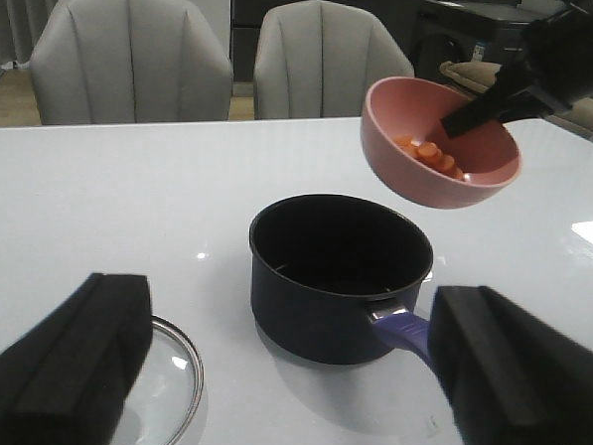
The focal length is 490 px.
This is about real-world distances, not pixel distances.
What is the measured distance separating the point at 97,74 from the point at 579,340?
46.55 inches

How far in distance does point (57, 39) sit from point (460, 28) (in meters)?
1.62

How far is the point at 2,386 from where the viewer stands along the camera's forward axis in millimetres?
69

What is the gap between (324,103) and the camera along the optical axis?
1.44 meters

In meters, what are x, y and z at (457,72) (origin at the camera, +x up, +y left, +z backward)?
(0.568, -0.607, -1.825)

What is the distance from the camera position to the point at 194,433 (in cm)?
37.4

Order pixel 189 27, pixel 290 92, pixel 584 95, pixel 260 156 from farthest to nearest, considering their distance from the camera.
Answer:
pixel 290 92 → pixel 189 27 → pixel 260 156 → pixel 584 95

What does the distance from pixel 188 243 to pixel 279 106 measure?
2.739 feet

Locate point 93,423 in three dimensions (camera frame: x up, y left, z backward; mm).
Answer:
(-30, 30, -75)

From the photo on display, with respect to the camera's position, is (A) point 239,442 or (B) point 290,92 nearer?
(A) point 239,442

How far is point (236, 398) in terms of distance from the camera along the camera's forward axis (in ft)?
1.32

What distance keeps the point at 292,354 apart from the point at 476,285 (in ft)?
0.77

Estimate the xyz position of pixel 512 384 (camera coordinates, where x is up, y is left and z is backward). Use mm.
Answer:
(-26, -35, -81)

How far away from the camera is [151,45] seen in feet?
4.13

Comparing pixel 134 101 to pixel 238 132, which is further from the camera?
pixel 134 101

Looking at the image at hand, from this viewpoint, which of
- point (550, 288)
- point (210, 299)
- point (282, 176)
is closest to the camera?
point (210, 299)

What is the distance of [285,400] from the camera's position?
403mm

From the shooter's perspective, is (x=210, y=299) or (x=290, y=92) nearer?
(x=210, y=299)

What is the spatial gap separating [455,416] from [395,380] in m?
0.35

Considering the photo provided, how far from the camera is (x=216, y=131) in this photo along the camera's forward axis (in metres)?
0.89

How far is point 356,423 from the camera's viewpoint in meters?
0.39

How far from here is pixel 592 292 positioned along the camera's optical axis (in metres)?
0.56

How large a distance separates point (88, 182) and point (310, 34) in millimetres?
892
